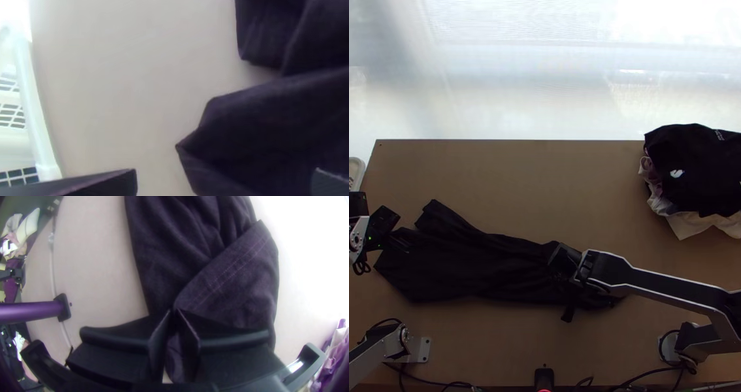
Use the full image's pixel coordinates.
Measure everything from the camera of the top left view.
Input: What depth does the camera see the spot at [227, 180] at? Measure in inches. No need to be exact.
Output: approximately 7 in
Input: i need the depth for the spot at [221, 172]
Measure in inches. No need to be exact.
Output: approximately 8 in
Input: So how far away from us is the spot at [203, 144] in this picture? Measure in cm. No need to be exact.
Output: approximately 19 cm
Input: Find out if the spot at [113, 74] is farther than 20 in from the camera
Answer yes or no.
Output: no
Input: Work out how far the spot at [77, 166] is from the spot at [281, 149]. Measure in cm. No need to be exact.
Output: approximately 20 cm
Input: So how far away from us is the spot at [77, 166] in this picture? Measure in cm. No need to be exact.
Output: approximately 28 cm
